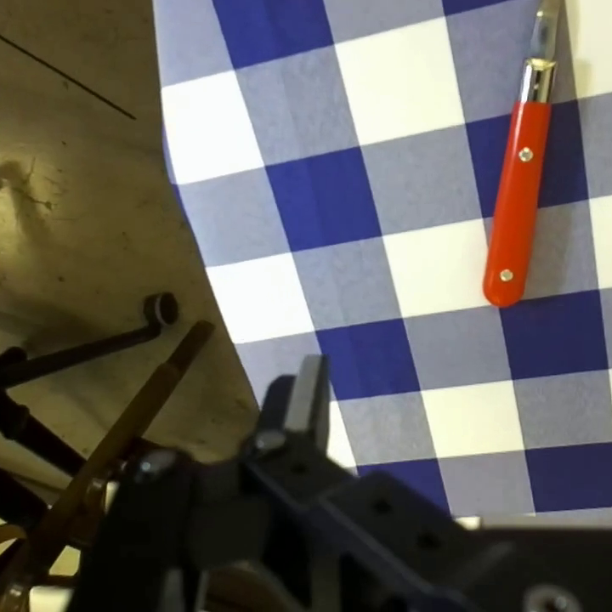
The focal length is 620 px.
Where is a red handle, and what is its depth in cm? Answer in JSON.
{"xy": [521, 172], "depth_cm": 25.0}
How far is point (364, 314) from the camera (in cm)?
30.0
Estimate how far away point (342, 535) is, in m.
0.090
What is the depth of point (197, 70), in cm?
26.0
